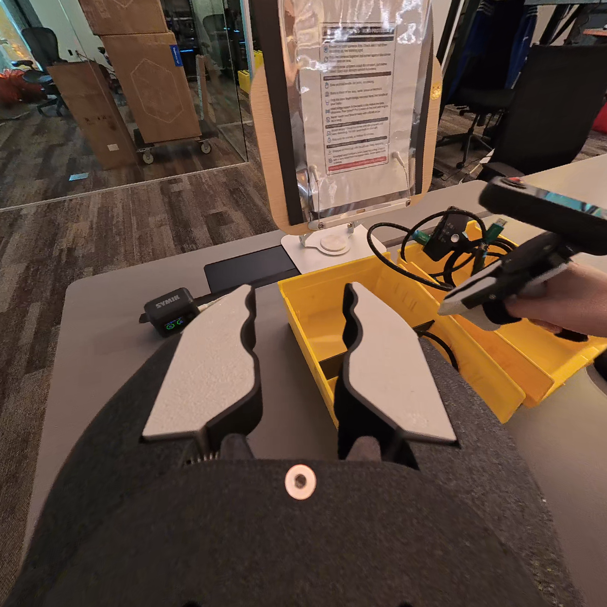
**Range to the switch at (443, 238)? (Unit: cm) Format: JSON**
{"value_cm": 46.4}

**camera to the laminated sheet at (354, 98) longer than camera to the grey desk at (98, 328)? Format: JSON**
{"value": false}

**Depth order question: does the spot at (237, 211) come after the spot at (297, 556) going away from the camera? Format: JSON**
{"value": true}

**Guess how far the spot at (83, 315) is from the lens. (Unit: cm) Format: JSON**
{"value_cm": 48.6}

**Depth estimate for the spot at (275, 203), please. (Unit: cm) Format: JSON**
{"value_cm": 41.3}

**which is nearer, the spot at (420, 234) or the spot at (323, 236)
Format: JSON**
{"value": "spot at (420, 234)"}

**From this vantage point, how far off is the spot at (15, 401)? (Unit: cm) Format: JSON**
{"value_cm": 109.8}

